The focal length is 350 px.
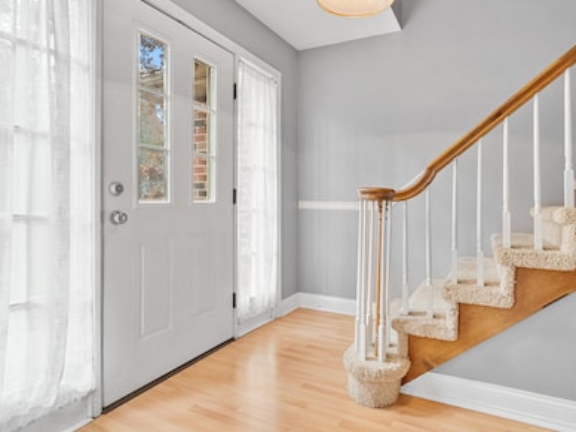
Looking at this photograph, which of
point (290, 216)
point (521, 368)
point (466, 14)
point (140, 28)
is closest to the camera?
point (521, 368)

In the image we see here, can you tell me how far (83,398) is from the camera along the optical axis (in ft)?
6.03

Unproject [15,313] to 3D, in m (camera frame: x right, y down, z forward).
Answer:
(-1.06, 0.39, 1.57)

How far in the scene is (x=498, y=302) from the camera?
5.32 feet

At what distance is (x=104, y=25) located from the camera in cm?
182

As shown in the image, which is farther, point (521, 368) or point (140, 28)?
point (140, 28)

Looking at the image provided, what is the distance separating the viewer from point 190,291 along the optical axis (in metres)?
2.35

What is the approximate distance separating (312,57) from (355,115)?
2.49 ft

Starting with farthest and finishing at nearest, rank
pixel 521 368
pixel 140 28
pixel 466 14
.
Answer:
pixel 466 14 > pixel 140 28 > pixel 521 368

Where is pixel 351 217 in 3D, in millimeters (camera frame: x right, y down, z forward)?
(620, 8, 3217)

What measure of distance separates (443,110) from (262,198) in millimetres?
1666

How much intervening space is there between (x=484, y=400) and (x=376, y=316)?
2.22 ft

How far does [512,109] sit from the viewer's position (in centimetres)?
155

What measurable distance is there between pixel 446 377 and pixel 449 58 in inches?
92.4

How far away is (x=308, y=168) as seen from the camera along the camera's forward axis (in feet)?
11.3

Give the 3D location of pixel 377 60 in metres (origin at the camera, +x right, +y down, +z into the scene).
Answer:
(0.83, -1.39, 2.99)

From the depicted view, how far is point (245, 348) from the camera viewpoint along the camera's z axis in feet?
8.52

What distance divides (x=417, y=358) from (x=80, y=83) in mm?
2160

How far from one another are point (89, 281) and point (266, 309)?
61.8 inches

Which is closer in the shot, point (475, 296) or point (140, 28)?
point (475, 296)

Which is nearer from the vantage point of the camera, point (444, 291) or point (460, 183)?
point (444, 291)

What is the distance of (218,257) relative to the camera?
101 inches

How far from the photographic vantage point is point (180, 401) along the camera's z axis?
1977mm
